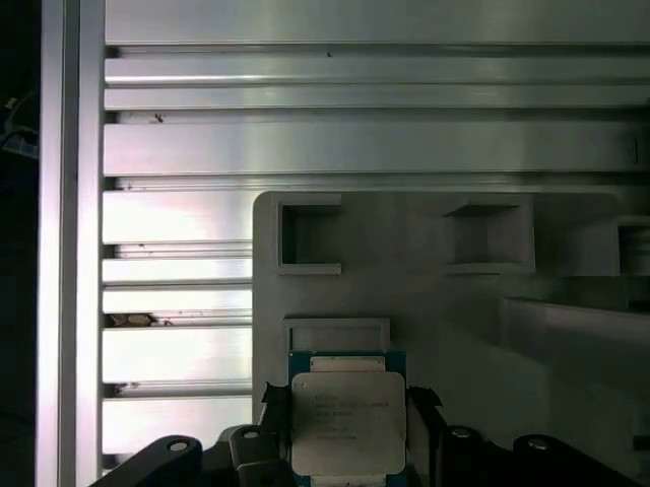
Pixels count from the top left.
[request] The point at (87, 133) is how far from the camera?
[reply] 23.5 centimetres or so.
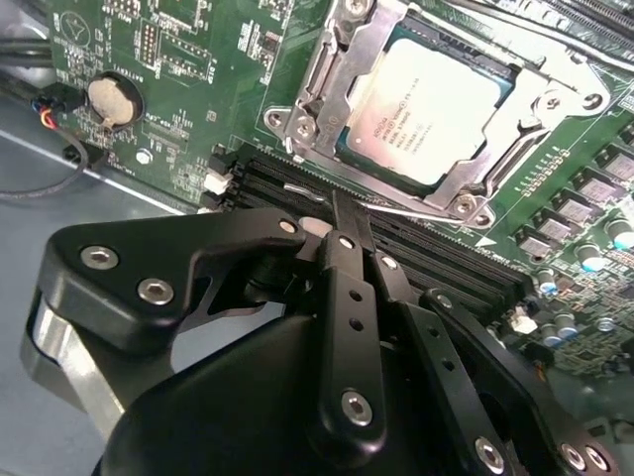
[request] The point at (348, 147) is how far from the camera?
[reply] 15.0 centimetres or so.
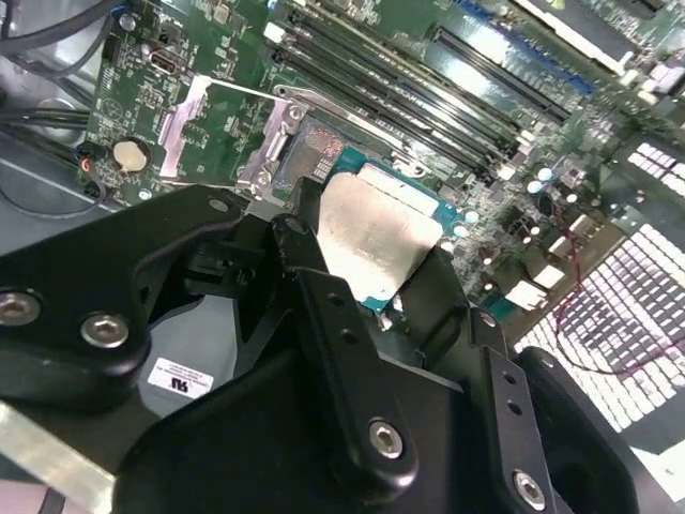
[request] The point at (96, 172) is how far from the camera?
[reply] 27.3 centimetres or so.
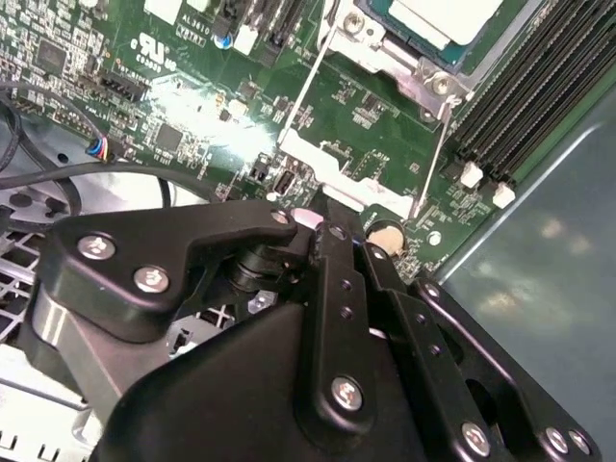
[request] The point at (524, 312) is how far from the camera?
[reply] 22.4 centimetres or so.
